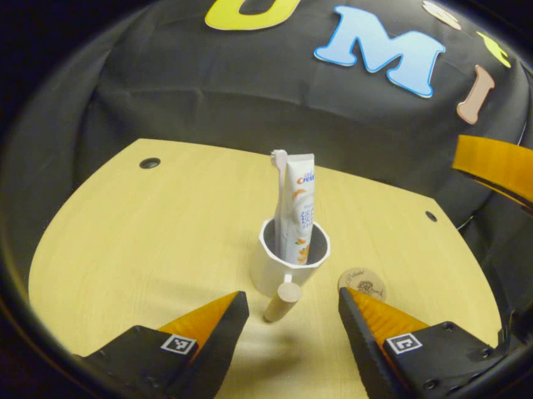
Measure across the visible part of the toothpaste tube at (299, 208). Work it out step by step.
Physical span: about 3.4 cm
Edge pixels: (281, 207), (313, 209)
Apparent span = sqrt((313 - 281)^2 + (209 - 207)^2) = 32 px
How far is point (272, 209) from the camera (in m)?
0.414
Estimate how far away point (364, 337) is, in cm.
7.4
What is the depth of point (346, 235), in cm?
40.9
